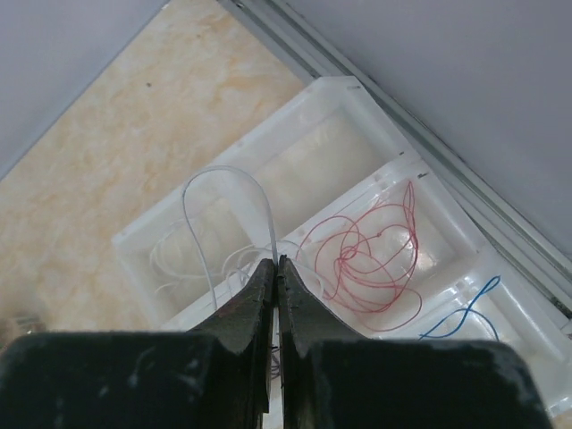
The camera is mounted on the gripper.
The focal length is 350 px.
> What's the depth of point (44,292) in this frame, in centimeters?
Roughly 48.1 centimeters from the viewpoint.
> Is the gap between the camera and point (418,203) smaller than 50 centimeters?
yes
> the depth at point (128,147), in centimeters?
That's 47.6 centimeters.
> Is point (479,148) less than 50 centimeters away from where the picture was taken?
yes
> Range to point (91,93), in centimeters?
Roughly 49.6 centimeters.
